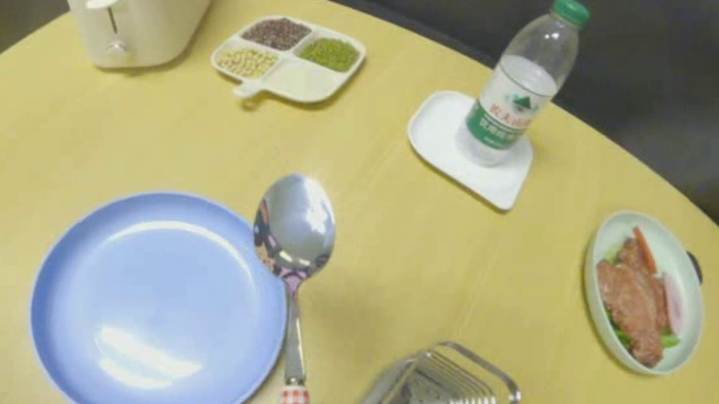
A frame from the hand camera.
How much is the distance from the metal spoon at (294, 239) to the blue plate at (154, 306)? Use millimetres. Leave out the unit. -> 192
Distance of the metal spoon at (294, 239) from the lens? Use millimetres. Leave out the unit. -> 193
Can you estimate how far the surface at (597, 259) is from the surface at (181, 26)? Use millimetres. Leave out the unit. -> 559
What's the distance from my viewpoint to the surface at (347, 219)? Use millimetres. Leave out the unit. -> 397
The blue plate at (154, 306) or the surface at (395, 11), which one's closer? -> blue plate at (154, 306)
